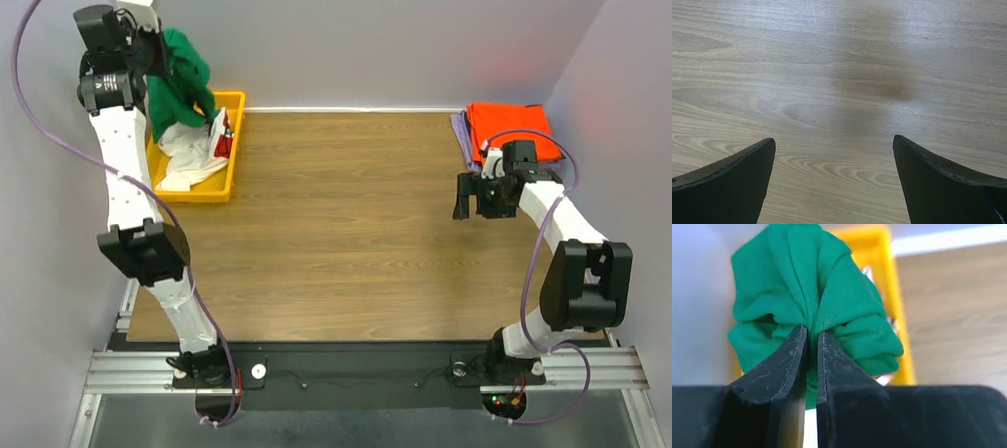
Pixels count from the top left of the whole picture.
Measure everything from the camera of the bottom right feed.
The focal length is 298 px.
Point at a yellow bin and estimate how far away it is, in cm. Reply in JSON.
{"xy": [874, 239], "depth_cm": 50.8}
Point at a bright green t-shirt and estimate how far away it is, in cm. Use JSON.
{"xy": [809, 281], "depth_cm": 13.2}
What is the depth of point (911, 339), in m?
0.500
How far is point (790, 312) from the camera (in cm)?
13.6
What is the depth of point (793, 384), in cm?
8.2
